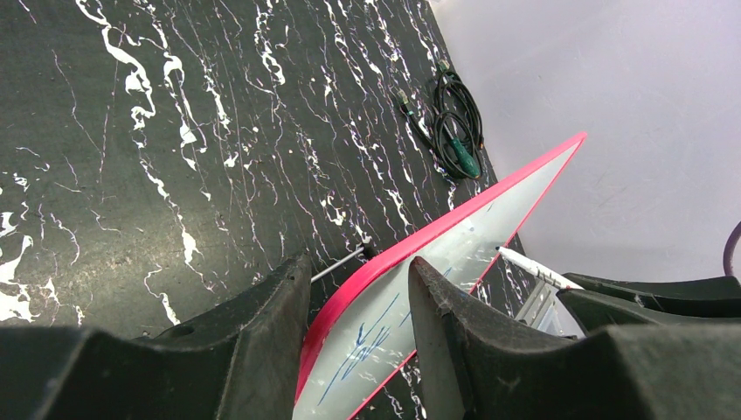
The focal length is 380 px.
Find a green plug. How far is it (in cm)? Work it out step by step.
Position in the image: (467, 162)
Opposite edges: (451, 137), (476, 178)
Apparent size = √((476 - 451)² + (178 - 137)²) = 48 px
True size ≈ 9.3 cm
Distance = focal length × true size / apparent size = 380 × 9.3 / 48 = 73.6 cm
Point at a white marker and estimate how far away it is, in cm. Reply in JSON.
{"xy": [531, 266], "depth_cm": 28.9}
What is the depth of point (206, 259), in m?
0.35
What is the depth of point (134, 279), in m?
0.30
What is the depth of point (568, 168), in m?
0.81
